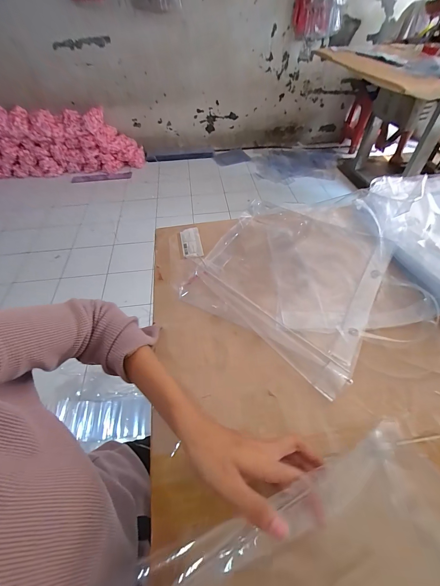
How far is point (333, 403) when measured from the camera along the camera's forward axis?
0.326 m

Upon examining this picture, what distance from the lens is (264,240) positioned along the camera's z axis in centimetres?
51.0

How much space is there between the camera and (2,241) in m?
1.794

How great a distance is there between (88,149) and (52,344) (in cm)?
257.2

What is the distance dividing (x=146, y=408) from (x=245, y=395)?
1017 millimetres

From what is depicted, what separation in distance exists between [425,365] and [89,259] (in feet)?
6.282

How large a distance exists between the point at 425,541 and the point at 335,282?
321mm

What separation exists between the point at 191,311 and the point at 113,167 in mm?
2515

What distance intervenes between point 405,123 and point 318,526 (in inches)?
93.63

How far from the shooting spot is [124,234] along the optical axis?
78.53 inches

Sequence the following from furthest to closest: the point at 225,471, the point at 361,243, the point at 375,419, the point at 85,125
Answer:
the point at 85,125 > the point at 361,243 > the point at 375,419 > the point at 225,471

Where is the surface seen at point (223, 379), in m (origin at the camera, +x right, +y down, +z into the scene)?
(0.004, 0.116, 0.353)

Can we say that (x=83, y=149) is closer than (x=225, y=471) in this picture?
No

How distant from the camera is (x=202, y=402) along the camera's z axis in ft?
1.092

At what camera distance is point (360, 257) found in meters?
0.465

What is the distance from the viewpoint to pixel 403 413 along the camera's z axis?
319 mm

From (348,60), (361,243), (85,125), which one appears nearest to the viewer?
(361,243)

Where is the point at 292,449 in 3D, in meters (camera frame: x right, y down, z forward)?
(0.074, 0.158, 0.268)

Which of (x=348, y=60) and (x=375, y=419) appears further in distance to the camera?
(x=348, y=60)

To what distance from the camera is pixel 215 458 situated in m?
0.227

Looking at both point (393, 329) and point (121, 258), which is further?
point (121, 258)

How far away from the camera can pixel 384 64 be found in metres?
1.577

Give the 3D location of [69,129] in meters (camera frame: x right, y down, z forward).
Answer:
(-1.231, -1.339, 2.172)
